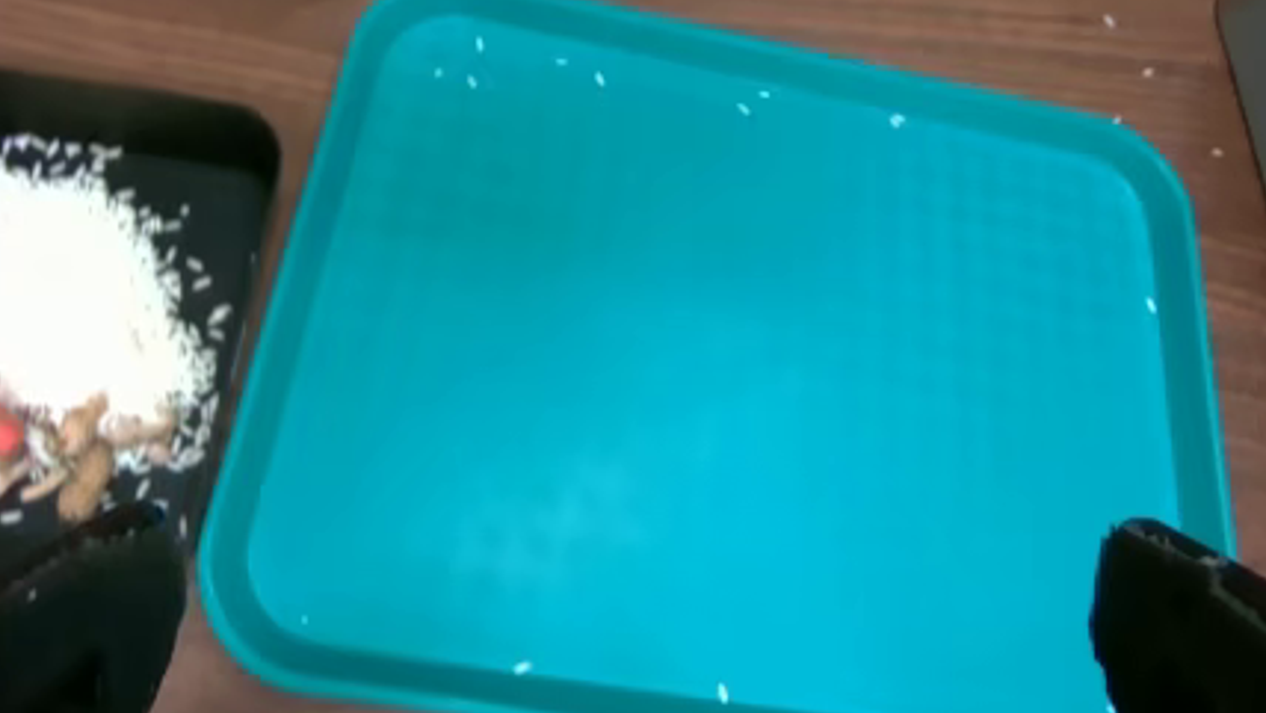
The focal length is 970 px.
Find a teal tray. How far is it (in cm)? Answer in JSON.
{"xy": [729, 392], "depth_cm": 40.3}
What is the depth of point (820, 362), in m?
0.417
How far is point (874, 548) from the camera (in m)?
0.390
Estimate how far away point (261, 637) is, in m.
0.329
